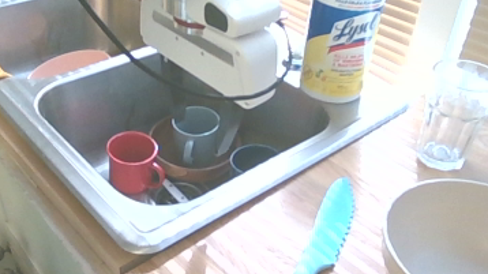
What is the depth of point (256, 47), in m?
0.510
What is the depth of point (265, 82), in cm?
53.0
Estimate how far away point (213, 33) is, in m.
0.525
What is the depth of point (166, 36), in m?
0.615
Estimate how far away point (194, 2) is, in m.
0.515
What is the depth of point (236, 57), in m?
0.525
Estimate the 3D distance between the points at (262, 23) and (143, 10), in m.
0.182
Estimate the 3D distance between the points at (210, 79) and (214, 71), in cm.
1.5
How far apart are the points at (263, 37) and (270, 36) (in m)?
0.009
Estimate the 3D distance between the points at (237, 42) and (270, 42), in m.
0.036
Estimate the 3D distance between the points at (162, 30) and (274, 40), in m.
0.149
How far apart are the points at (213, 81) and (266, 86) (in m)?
0.064
